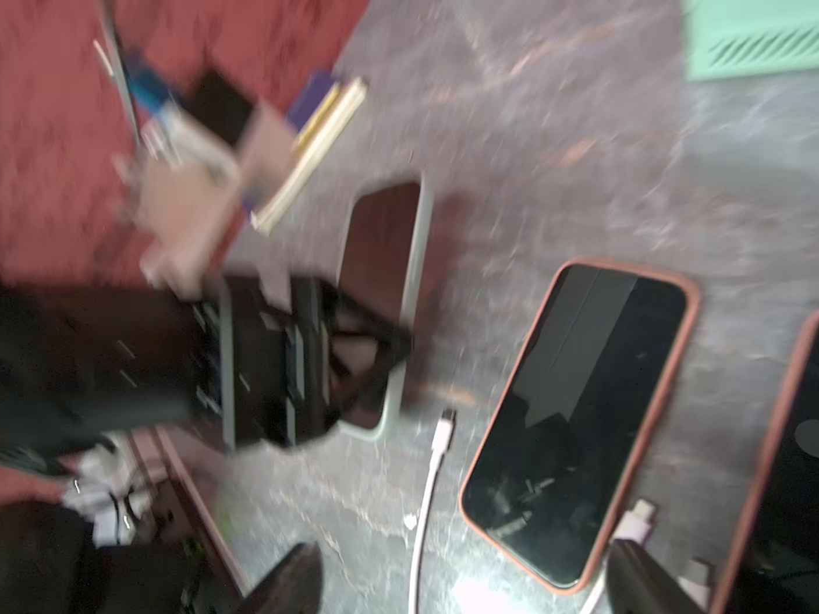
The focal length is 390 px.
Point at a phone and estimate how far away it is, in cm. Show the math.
Pixel: (568, 435)
Opposite edges: (514, 561), (640, 267)
Span in pixels = √((640 − 514)² + (561 − 267)²) = 320 px
Actual span ≈ 15.2 cm
Depth = focal length × actual span ÷ span in pixels = 390 × 15.2 ÷ 320 = 18.5 cm
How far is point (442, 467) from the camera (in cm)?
23.6
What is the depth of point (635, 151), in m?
0.239
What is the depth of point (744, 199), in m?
0.199
